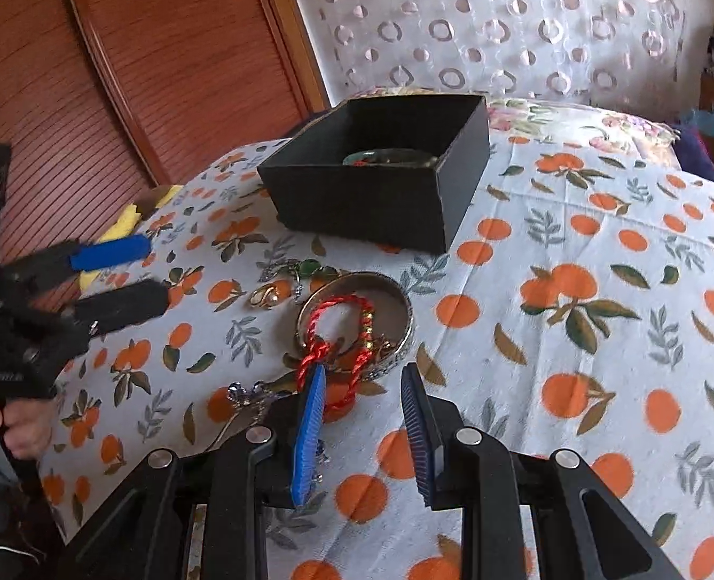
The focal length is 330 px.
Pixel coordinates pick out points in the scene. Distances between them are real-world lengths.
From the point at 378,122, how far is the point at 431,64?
6.159 feet

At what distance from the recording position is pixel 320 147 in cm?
24.7

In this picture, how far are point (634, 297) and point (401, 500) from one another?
15.1 centimetres

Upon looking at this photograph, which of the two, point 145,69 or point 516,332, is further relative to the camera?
point 145,69

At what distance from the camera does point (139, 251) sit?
0.618 feet

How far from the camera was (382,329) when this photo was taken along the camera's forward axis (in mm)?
160

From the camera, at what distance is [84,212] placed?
24.57 inches

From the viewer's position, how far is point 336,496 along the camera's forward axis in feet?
0.367

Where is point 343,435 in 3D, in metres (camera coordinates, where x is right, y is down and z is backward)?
(-0.006, 0.061, -0.130)

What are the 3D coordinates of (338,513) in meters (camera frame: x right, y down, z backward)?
(-0.008, 0.087, -0.107)

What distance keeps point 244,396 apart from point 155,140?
2.970 ft

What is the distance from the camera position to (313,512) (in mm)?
109

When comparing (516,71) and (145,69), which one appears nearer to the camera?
(145,69)

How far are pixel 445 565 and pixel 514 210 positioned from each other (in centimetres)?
20.0

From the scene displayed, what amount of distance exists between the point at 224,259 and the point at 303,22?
2278mm

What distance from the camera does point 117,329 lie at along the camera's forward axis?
0.366 feet

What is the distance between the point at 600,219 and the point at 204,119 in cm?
105.8

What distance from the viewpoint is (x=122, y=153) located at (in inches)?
26.71

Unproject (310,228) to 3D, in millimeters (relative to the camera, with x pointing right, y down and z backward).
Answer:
(-33, -43, -228)

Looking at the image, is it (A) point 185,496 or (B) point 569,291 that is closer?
(A) point 185,496

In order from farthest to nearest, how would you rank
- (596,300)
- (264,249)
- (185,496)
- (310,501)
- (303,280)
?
(264,249), (303,280), (596,300), (310,501), (185,496)

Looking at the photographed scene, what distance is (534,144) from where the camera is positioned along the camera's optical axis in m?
0.243

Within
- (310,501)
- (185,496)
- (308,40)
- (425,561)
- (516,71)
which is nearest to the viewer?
(185,496)
